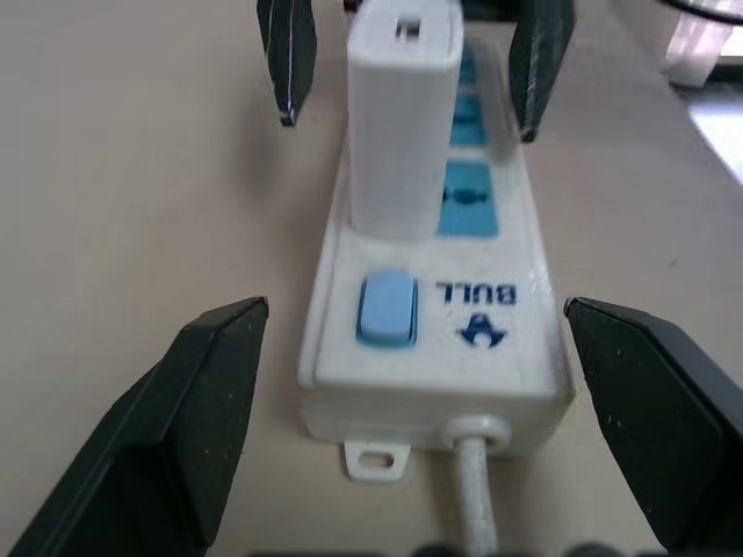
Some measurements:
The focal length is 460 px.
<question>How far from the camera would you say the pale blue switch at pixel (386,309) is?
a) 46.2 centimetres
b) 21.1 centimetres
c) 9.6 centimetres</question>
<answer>c)</answer>
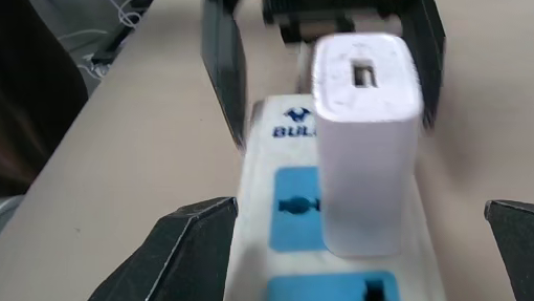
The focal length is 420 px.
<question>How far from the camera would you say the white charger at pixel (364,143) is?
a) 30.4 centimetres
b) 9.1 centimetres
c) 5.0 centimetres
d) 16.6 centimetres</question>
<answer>b)</answer>
